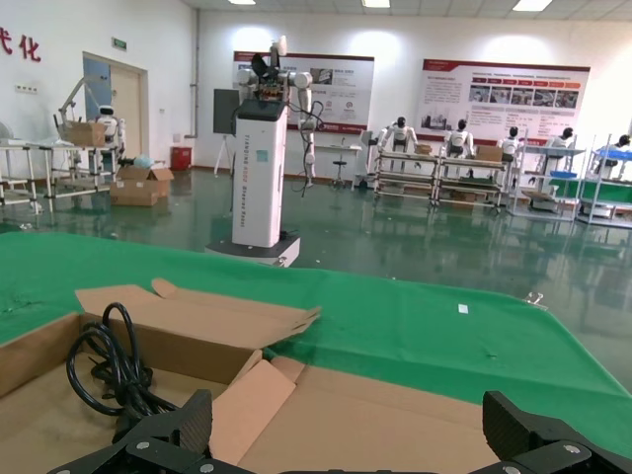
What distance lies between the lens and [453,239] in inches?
166.55

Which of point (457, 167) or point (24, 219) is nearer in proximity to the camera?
point (24, 219)

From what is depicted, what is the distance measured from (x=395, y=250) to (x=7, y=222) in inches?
149.62

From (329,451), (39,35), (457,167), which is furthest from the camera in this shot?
(457,167)

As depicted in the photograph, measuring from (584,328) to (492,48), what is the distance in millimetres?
5067

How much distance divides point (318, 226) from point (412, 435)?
158.36 inches

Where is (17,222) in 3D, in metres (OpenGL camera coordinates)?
(-2.958, 0.164, -3.760)

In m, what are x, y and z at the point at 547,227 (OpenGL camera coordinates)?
(3.004, 0.153, -5.027)

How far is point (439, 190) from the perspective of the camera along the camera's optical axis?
5915 millimetres

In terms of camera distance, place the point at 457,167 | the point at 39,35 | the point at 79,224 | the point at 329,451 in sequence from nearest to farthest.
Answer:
the point at 329,451 < the point at 79,224 < the point at 39,35 < the point at 457,167

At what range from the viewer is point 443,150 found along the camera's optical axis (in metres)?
5.856

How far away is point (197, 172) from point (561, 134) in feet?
20.362

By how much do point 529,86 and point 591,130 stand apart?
45.21 inches

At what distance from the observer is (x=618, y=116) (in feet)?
18.839

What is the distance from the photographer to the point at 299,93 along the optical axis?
257.5cm

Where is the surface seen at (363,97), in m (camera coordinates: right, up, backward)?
(0.764, 2.373, -6.449)

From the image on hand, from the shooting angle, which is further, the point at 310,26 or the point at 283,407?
the point at 310,26

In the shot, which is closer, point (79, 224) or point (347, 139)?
point (79, 224)

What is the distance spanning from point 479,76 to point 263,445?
22.457ft

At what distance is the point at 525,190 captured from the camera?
570.1 cm

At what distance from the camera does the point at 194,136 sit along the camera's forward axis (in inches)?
287.77

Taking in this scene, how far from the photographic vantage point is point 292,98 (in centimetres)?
265.7

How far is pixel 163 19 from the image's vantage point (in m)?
6.304
